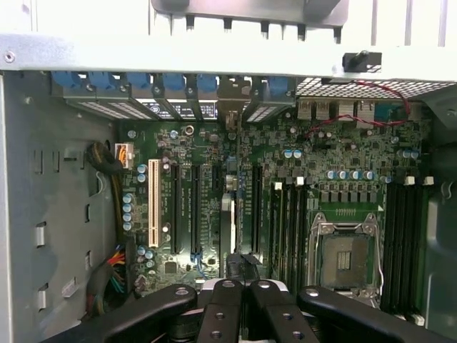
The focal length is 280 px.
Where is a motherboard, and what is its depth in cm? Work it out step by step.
Position in the image: (288, 189)
Opposite edges: (123, 197), (387, 201)
Size in pixels = √((387 - 123)² + (201 - 197)²) = 264 px
Physical size ≈ 26.9 cm
Depth = focal length · physical size / size in pixels = 280 · 26.9 / 264 = 28.5 cm
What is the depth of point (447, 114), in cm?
22.9
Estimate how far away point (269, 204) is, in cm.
28.5
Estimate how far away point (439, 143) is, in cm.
27.9
